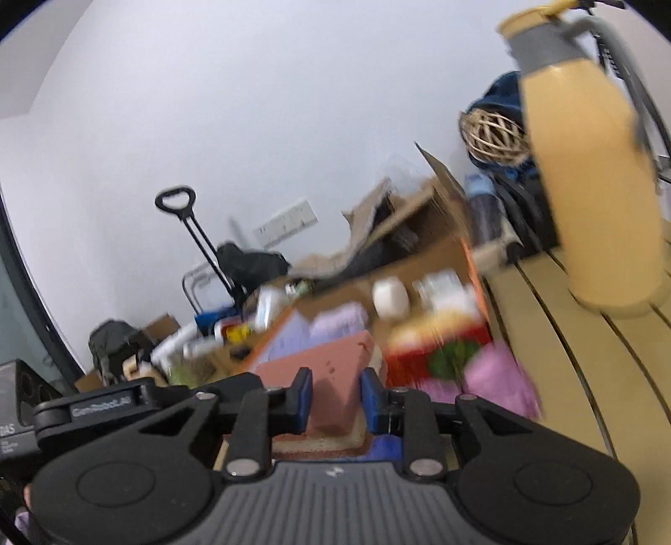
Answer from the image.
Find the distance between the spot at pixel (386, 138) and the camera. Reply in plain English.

The spot at pixel (386, 138) has a depth from the camera of 0.903 metres.

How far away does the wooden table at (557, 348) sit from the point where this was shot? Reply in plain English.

As far as I can tell, the wooden table at (557, 348) is 0.250 metres from the camera.

